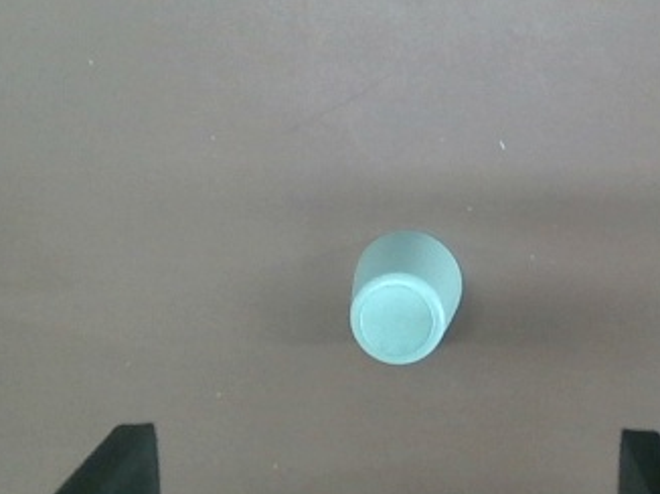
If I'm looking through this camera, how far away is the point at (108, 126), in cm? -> roughly 56.2 centimeters
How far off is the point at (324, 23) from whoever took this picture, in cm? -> roughly 52.0 centimeters
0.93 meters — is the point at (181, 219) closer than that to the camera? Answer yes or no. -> yes
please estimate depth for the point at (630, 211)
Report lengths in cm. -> roughly 51.2 centimeters
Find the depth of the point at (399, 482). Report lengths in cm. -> roughly 58.3 centimeters
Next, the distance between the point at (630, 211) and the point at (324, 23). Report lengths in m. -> roughly 0.244 meters
